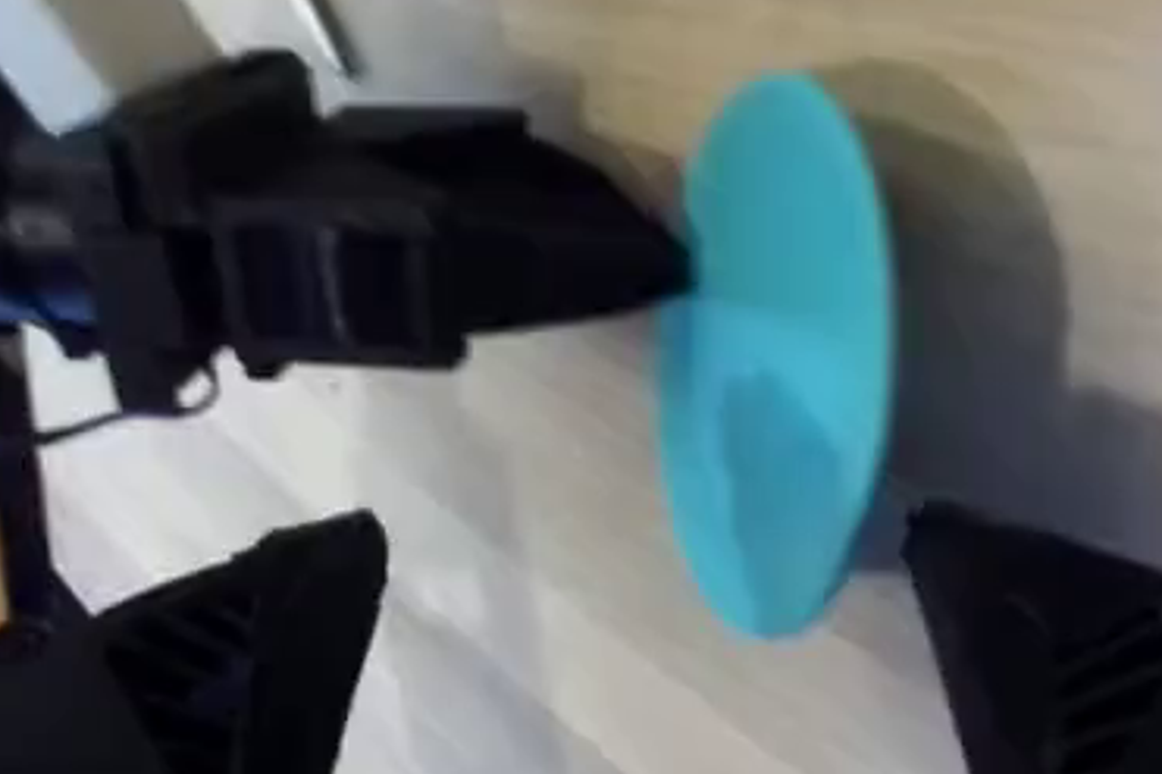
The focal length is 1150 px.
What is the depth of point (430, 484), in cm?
40.0
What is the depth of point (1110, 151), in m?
0.204
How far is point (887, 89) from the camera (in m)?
0.234
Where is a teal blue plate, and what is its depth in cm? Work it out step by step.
Position in the image: (781, 330)
Opposite edges: (776, 76), (776, 634)
Size in the image = 634 - 76 = 558 px
Physical size ~ 11.0 cm
Depth = focal length * physical size / size in the image = 1150 * 11.0 / 558 = 22.7 cm
